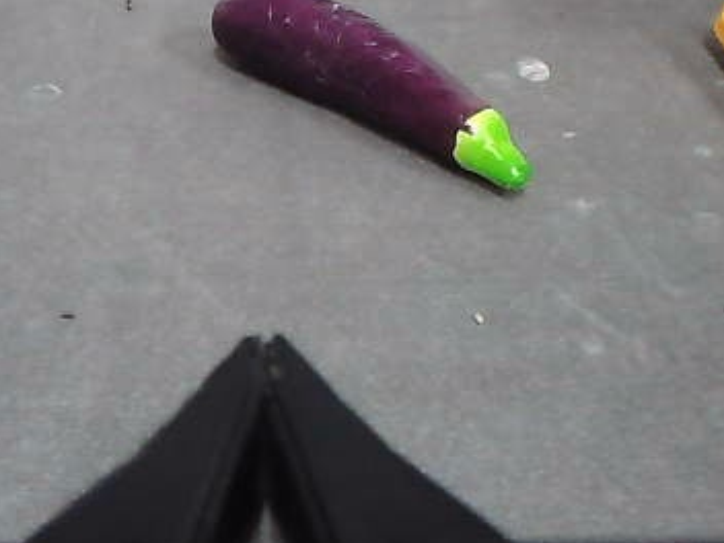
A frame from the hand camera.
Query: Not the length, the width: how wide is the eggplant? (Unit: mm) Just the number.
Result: 38
